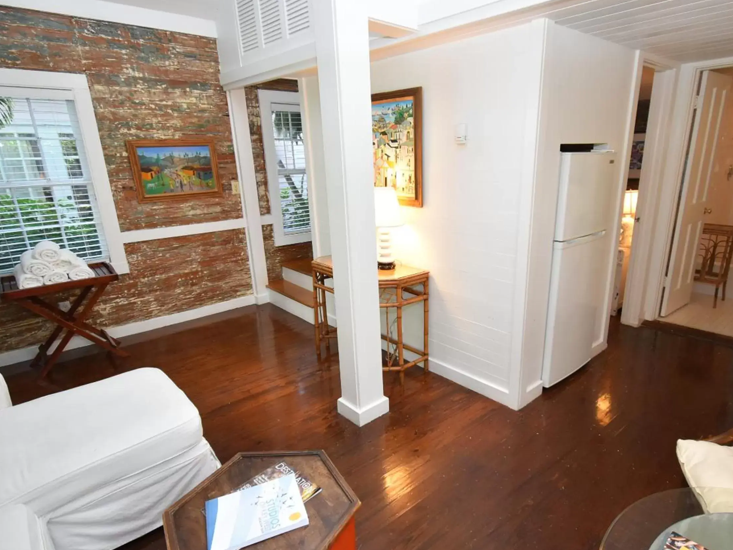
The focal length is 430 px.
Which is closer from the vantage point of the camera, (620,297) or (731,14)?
(731,14)

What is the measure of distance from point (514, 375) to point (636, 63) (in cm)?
227

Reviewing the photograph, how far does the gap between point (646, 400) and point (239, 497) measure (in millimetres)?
2563

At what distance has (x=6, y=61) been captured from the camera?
340cm

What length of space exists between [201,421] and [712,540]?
2.49 meters

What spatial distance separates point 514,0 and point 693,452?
205cm

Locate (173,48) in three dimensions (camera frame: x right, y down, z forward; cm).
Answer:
(-167, -198, 401)

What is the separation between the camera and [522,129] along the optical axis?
2.28m

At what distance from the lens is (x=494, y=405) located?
8.83 ft

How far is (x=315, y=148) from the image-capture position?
4.11 metres

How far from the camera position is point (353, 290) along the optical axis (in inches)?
94.4

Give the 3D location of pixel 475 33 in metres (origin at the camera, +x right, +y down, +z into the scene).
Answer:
(0.62, -1.34, 2.38)

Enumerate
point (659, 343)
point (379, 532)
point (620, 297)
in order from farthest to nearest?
point (620, 297), point (659, 343), point (379, 532)

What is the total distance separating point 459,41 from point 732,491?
251 centimetres

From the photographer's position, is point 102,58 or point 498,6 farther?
point 102,58

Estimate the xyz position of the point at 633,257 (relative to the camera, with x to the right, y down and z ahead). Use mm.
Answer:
(2374, -149, 3579)

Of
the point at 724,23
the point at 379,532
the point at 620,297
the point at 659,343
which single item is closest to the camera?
the point at 379,532

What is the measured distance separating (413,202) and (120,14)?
2889mm

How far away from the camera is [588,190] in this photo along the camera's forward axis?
2602 mm

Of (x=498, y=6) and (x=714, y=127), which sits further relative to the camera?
(x=714, y=127)

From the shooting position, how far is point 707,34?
7.79 feet

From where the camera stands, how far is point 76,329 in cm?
354

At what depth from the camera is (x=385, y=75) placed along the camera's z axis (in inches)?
122
